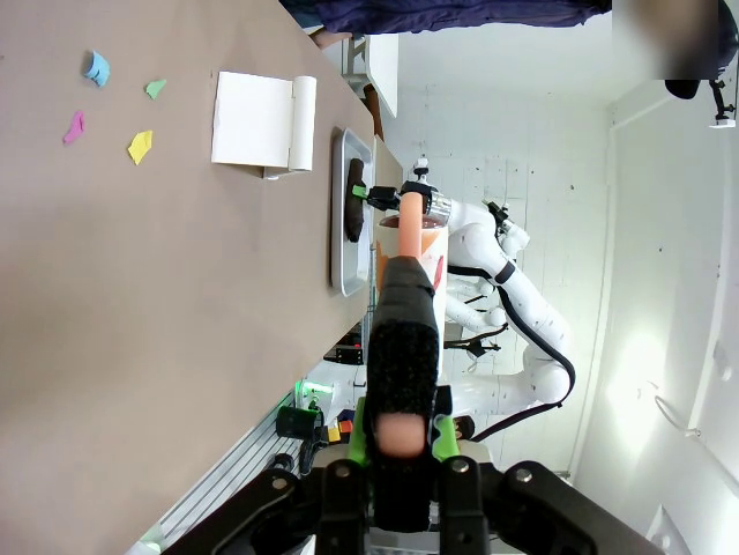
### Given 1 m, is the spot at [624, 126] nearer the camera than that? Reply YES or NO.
NO

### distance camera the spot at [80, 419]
I'd estimate 0.241 m.

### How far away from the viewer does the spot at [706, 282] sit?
Approximately 1.917 m.

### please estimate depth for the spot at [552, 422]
3.923 m or so.

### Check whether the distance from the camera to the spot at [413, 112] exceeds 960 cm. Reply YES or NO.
NO

